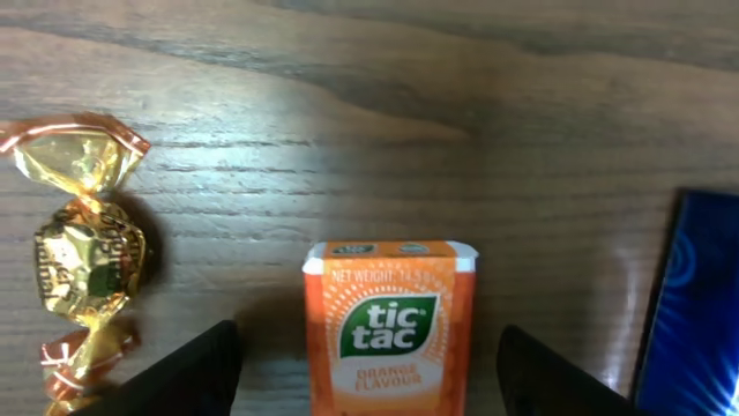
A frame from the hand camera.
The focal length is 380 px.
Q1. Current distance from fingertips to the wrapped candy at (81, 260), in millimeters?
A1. roughly 69 mm

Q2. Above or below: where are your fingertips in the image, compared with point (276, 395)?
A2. The fingertips appear above point (276, 395) in the image.

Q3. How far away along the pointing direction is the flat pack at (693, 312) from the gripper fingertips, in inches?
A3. Around 0.2 in to go.

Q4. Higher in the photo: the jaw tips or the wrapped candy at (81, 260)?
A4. In the photo, the wrapped candy at (81, 260) appears higher than the jaw tips.

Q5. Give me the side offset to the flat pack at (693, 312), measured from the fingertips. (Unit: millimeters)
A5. Close to 82 mm to the right.

